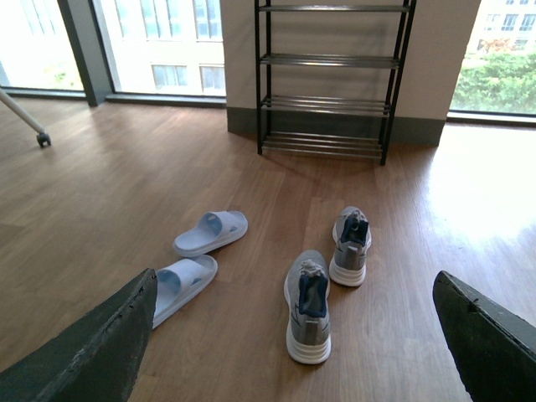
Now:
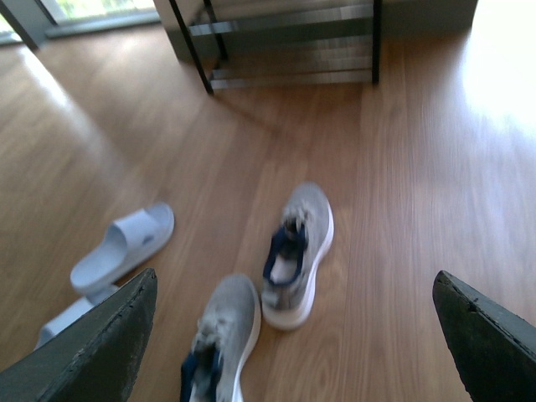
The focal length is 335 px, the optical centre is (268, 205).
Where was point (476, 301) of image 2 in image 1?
on the gripper
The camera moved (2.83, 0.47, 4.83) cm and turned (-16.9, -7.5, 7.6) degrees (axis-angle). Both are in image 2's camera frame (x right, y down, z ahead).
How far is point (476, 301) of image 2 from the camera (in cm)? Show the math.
Match in image 1: it moves with the camera, so can't triangulate
Depth by eye ~ 8.1 cm
